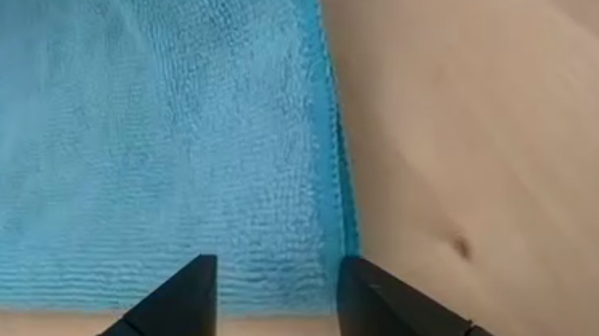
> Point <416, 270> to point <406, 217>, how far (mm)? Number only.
13
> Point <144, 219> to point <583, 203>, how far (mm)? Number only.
115
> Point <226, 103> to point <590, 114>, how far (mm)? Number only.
90
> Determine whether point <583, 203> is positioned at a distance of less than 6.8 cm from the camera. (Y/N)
N
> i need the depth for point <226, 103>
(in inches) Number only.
6.0
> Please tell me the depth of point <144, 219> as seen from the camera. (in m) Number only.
0.157
